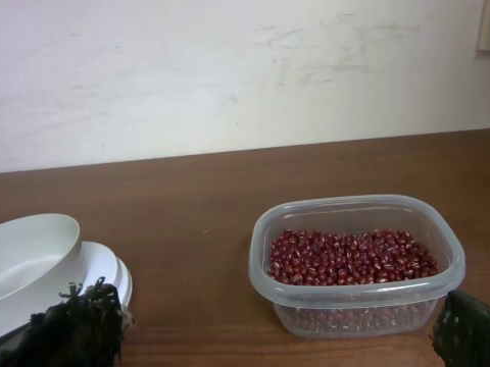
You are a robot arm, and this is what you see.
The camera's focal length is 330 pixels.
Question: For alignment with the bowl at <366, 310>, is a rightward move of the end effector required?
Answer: Yes

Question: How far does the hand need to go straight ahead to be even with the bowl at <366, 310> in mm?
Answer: I'd say 106 mm.

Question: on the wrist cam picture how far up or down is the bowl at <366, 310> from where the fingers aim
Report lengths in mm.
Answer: Shift 110 mm down to line up.

